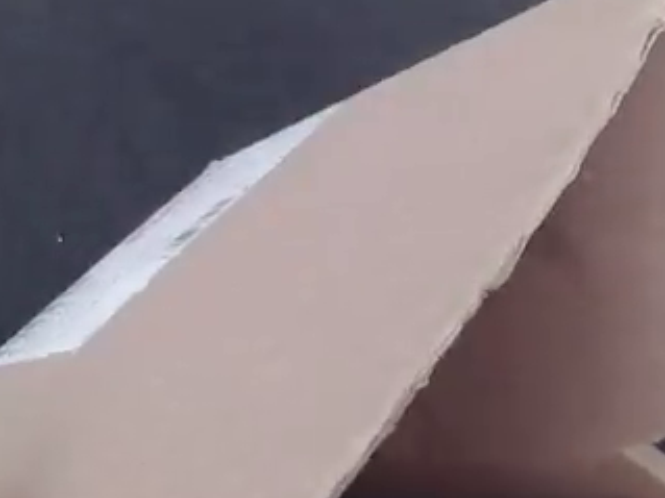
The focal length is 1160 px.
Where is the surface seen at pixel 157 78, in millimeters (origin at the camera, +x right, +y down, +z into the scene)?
(-58, -56, 372)

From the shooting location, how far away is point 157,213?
1.105ft

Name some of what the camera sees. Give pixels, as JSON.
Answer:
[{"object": "tilted cardboard box lid", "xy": [180, 432]}]

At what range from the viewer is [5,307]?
308 mm

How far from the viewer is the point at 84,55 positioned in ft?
1.218

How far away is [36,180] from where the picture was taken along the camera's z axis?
0.336 metres

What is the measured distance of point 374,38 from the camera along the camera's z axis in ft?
1.340

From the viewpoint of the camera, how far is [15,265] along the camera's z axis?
0.317 meters

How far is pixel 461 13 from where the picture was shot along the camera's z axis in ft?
1.408

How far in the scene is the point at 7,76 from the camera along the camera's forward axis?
357 millimetres
